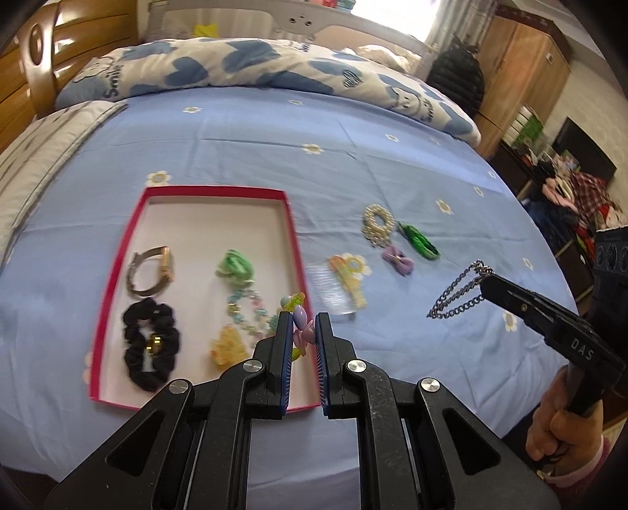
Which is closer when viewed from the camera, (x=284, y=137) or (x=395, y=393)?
(x=395, y=393)

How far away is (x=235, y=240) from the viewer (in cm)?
30.1

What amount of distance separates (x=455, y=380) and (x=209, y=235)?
370mm

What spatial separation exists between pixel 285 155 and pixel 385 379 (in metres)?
0.458

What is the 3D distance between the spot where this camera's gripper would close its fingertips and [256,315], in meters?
0.127

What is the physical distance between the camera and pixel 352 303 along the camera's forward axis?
0.280m

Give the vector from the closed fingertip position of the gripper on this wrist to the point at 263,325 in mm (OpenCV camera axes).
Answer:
(-40, 34, 109)

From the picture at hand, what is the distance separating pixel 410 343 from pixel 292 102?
0.734 metres

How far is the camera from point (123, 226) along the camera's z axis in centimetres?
26.7

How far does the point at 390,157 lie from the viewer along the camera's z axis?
0.564m

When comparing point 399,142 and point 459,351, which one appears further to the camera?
point 399,142

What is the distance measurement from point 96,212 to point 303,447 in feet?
1.341

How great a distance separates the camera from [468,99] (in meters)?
1.497

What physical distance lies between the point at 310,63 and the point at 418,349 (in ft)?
3.042

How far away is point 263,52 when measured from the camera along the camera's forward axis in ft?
2.051

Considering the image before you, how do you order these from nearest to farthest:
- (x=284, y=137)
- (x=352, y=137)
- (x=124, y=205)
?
1. (x=124, y=205)
2. (x=284, y=137)
3. (x=352, y=137)

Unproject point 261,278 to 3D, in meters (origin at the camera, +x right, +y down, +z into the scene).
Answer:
(-0.048, 0.023, 0.276)

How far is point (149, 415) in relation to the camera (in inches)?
2.01

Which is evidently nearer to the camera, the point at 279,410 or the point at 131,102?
the point at 279,410

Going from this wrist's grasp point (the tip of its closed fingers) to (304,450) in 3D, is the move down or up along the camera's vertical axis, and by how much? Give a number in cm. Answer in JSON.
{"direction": "down", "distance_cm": 13.7}

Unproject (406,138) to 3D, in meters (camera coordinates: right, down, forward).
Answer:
(0.351, -0.409, 0.702)

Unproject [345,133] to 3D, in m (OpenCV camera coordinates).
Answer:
(0.115, -0.335, 0.584)

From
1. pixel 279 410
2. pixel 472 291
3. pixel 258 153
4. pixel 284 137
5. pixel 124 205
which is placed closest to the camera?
pixel 279 410

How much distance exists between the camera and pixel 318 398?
0.200 metres

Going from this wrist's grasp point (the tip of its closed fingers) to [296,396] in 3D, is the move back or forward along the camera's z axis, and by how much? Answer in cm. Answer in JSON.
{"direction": "forward", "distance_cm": 7.0}

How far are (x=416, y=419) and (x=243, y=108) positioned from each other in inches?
28.05

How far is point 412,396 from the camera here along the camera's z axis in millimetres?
67
